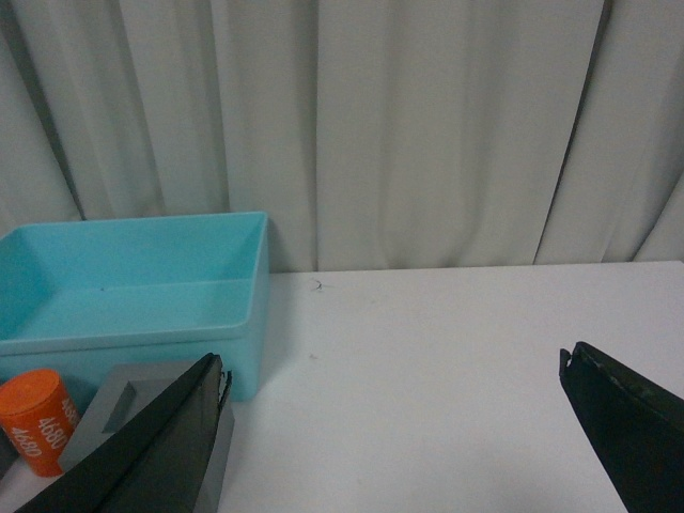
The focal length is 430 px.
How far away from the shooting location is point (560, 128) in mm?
498

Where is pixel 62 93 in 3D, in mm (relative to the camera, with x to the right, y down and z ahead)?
(-326, -196, 490)

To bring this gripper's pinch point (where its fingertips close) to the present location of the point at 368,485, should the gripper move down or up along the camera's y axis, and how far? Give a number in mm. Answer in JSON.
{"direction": "down", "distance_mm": 160}

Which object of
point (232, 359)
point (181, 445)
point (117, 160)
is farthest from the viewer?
point (117, 160)

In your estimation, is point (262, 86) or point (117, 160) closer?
point (262, 86)

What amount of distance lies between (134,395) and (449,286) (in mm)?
405

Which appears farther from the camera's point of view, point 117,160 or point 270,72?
point 117,160

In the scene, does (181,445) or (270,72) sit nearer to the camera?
(181,445)

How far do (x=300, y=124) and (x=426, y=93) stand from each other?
0.15 meters

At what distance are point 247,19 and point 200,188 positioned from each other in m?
0.21

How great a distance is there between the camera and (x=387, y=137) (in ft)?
1.67

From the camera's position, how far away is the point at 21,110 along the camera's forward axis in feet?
1.59

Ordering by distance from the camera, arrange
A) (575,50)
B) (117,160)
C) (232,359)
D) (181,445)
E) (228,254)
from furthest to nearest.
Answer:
(228,254)
(117,160)
(575,50)
(232,359)
(181,445)

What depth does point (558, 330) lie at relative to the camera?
505 millimetres

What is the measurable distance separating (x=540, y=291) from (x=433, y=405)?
0.853 feet

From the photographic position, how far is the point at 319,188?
0.54 meters

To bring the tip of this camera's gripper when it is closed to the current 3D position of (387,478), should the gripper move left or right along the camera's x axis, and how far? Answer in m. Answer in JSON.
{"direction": "right", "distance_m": 0.029}

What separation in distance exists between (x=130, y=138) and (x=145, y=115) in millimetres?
42

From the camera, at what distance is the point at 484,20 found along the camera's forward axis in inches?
17.85

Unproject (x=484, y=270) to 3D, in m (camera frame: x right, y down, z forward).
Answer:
(0.206, 0.014, 0.619)

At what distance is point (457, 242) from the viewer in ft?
2.00

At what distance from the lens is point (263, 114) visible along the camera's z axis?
0.49 metres

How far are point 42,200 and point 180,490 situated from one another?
1.955 feet

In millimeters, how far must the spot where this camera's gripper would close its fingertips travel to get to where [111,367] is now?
325

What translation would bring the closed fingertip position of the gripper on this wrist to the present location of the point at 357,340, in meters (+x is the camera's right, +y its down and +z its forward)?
(0.009, 0.069, 0.394)

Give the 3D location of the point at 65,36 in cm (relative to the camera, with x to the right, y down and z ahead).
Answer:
(-28.3, -23.0, 43.0)

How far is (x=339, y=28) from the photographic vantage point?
430 millimetres
